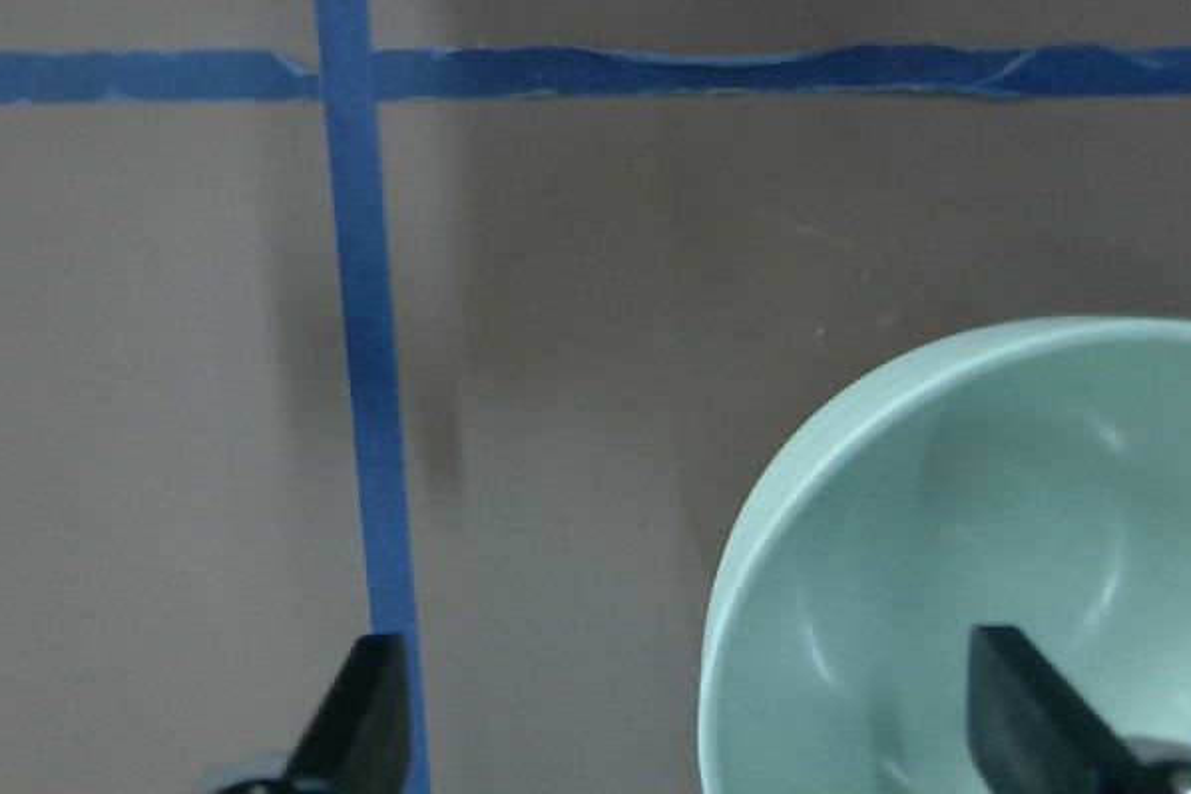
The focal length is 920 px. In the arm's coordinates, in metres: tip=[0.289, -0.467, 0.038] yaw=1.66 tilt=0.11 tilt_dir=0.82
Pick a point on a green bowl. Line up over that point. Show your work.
Green bowl: pixel (1036, 474)
Spot straight below the gripper: (655, 547)
Offset right in the image ≈ 0.079 m
Offset up in the image ≈ 0.017 m
Image right, in the arm's axes = (cos(yaw), sin(yaw)) = (cos(1.66), sin(1.66)) = (-0.089, 0.996)
Image up, in the arm's axes = (-sin(yaw), cos(yaw)) = (-0.996, -0.089)
Move = offset right × image right + offset up × image up = 0.079 × (-0.089, 0.996) + 0.017 × (-0.996, -0.089) = (-0.024, 0.077) m
New position = tip + move = (0.289, -0.467) + (-0.024, 0.077) = (0.265, -0.390) m
Distance to move = √((-0.024)² + 0.077²) = 0.081 m
Already lined up (within 0.02 m)? 0.081 ≥ 0.02, so no
